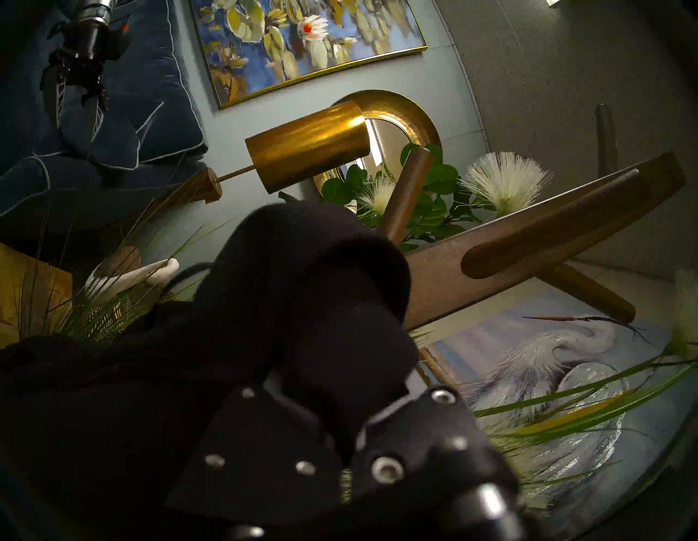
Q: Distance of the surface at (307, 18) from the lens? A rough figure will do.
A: About 1.2 m
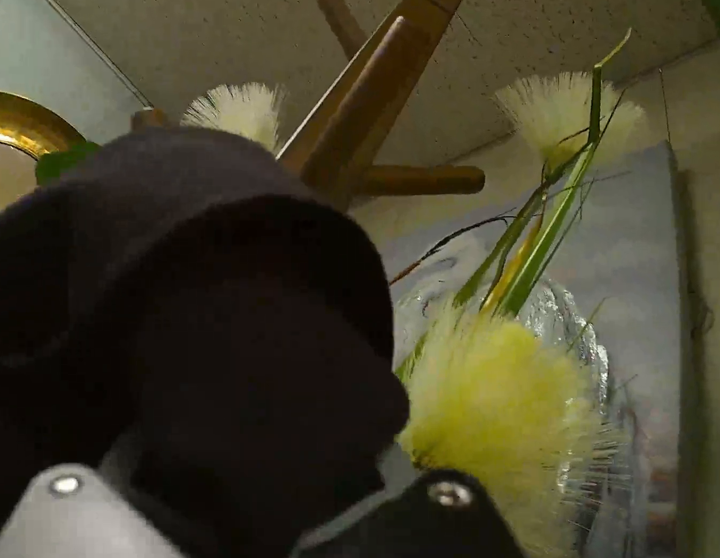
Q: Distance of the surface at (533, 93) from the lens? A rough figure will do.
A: About 0.5 m
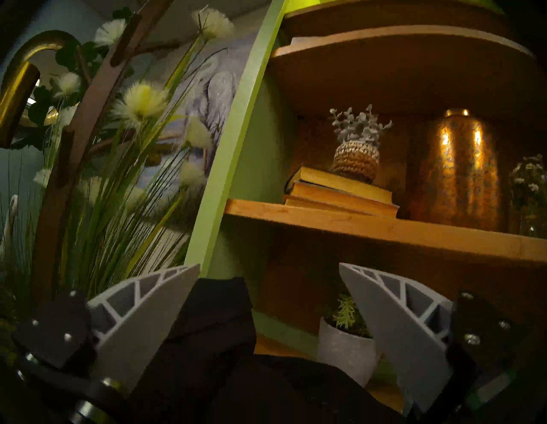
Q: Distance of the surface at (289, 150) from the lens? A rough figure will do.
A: About 0.6 m
